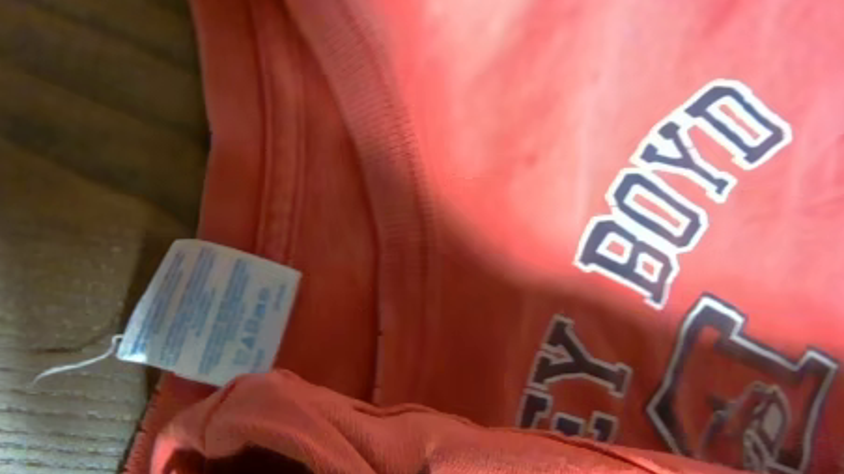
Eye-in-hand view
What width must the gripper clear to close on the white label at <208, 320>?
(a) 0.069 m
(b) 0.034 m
b
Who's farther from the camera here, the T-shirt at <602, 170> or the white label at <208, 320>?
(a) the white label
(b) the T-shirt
b
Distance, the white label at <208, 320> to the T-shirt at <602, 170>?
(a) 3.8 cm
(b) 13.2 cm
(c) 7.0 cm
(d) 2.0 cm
b
